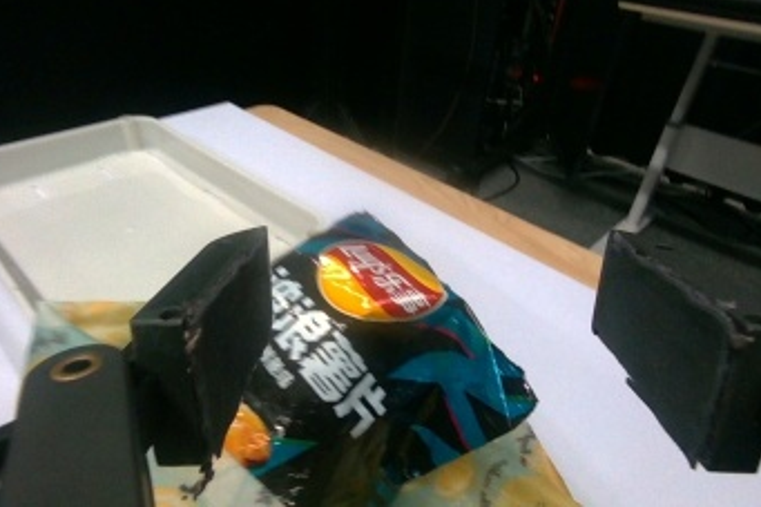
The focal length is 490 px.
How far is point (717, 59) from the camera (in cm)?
142.5
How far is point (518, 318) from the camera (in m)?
0.381
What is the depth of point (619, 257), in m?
0.090
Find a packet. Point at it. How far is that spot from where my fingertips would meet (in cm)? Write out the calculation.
Where the fingertips would meet: pixel (423, 266), depth ≈ 11.2 cm
Packet: pixel (389, 351), depth ≈ 21.1 cm
Forward = object depth - fingertip depth = 21.1 - 11.2 = 9.9 cm
Right of the fingertips ≈ -0.7 cm
Down from the fingertips ≈ 4.3 cm
Total distance = √(forward² + right² + down²) = √(9.9² + (-0.7)² + 4.3²) = 10.8 cm
